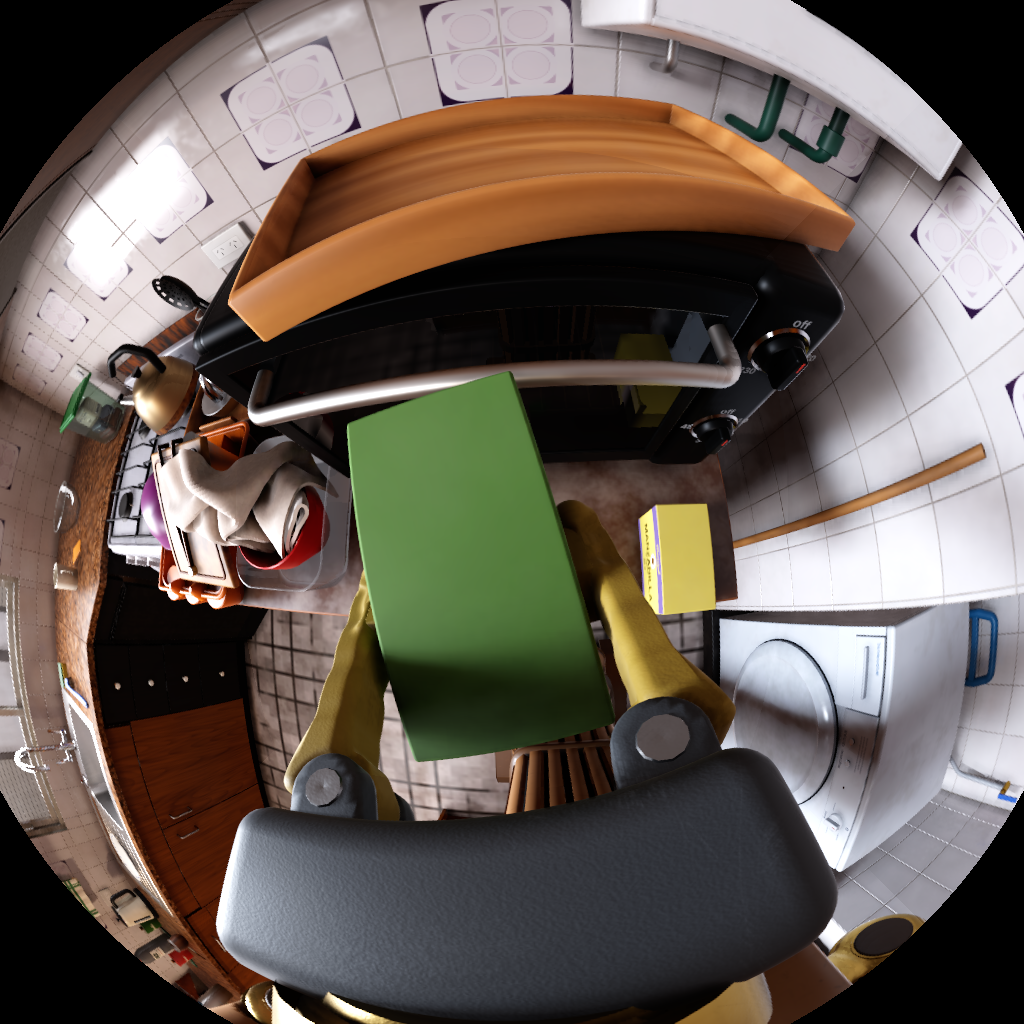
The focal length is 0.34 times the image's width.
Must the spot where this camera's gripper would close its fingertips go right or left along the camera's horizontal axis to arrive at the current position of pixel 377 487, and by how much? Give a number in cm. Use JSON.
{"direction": "left", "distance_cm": 2.9}

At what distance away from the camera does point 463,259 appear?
138 millimetres

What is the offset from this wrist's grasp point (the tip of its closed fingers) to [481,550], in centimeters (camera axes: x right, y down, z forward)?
(0.4, -0.9, -4.0)

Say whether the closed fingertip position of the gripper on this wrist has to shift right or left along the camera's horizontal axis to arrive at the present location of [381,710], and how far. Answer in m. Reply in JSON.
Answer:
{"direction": "left", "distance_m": 0.025}

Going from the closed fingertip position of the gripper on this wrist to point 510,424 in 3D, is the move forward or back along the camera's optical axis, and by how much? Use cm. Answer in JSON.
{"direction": "back", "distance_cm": 3.2}

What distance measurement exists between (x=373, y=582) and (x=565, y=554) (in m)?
0.05

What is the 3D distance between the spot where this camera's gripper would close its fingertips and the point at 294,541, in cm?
30.8

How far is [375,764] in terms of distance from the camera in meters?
0.07

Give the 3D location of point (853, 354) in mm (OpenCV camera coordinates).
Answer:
(660, -305, 398)

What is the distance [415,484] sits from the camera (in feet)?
0.33

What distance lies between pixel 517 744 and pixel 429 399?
105mm

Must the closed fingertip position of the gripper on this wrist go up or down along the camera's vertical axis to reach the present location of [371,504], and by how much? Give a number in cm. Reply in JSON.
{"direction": "up", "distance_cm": 2.1}

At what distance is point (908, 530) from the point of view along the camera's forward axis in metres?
0.32

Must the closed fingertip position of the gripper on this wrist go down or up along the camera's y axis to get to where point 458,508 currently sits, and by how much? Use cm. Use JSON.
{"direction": "up", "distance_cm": 2.0}

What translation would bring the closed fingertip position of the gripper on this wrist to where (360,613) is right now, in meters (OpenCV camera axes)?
(-0.038, 0.014, -0.029)

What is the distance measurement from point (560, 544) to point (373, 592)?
5.4 cm

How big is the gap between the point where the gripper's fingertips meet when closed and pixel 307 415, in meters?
0.13

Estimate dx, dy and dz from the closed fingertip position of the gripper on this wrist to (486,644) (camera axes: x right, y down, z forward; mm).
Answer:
(5, 16, -46)

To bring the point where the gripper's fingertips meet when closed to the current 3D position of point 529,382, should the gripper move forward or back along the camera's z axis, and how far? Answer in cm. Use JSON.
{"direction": "forward", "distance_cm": 2.4}

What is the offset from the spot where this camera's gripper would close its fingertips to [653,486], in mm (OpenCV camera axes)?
(186, -50, 275)
